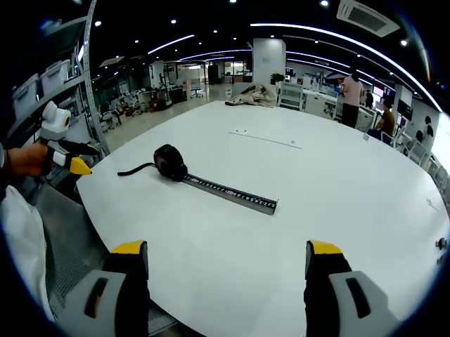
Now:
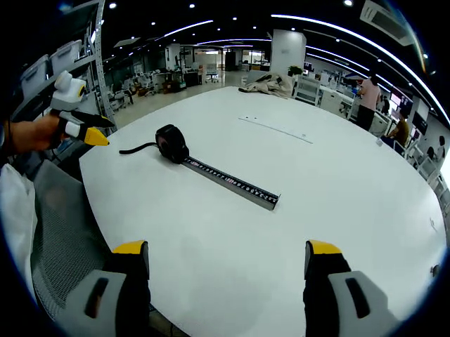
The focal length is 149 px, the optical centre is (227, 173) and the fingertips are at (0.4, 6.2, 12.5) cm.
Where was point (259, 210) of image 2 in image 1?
[259, 217]
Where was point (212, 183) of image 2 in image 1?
[213, 196]
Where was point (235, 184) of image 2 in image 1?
[235, 195]
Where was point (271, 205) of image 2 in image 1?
[271, 210]
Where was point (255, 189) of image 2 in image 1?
[254, 198]
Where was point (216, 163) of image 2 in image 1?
[214, 176]
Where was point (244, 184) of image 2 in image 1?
[243, 194]
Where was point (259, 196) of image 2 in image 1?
[259, 203]
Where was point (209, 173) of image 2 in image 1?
[210, 187]
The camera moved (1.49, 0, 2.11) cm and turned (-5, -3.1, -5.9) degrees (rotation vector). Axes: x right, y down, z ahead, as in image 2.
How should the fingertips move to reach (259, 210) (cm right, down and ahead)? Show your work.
Same point in image 1: (259, 217)
Lens distortion: small
With the camera's turn undone = (259, 217) rotated by (5, 3.1, 5.9) degrees = (263, 207)
Disparity in x = 263 − 259 = 4 px, too small to triangulate
Estimated depth ≈ 26.4 cm
Right of the camera ≈ 6.0 cm
Down from the camera ≈ 6.9 cm
From the fingertips = (right, down, depth) − fingertips = (6.0, 6.9, 26.4) − (0.4, 6.2, 12.5) = (5.6, 0.7, 13.9) cm
Between the fingers? no
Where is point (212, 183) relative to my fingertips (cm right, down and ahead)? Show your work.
Same point in image 1: (213, 196)
Lens distortion: small
With the camera's turn undone = (213, 196) rotated by (5, 3.1, 5.9) degrees = (220, 182)
Disparity in x = 220 − 212 = 8 px, too small to triangulate
Estimated depth ≈ 31.2 cm
Right of the camera = (x − centre x) × depth / focal length = (212 − 227) × 31.2 / 149 = -3.1 cm
Down from the camera = (y − centre y) × depth / focal length = (183 − 173) × 31.2 / 149 = 2.1 cm
From the fingertips = (right, down, depth) − fingertips = (-3.1, 2.1, 31.2) − (0.4, 6.2, 12.5) = (-3.5, -4.1, 18.7) cm
Between the fingers? no
